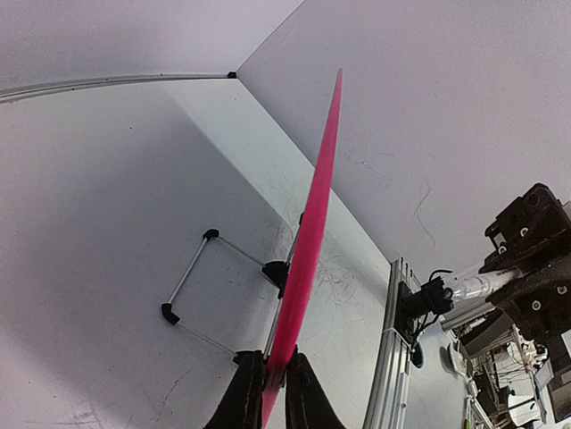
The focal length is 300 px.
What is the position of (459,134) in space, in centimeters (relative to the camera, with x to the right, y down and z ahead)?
(46.7, -19.1, 67.2)

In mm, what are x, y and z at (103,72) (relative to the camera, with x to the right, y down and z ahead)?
(-304, -236, 432)

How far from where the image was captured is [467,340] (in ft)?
3.730

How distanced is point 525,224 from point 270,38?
0.804 m

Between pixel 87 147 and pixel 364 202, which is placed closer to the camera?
pixel 87 147

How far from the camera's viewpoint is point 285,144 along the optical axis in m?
0.775

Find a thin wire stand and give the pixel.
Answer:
(192, 277)

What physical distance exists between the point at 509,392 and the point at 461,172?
400.1 centimetres

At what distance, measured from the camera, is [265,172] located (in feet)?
2.051

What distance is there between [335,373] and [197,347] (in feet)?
0.800

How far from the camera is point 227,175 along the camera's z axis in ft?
1.741

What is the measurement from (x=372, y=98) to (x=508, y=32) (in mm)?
423

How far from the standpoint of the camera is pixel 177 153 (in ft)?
1.539

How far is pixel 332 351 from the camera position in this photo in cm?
46.0

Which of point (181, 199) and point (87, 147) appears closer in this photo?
point (87, 147)

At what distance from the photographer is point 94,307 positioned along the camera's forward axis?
252 millimetres

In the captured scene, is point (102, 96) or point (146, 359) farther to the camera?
point (102, 96)

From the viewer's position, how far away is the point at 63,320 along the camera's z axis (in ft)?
0.730
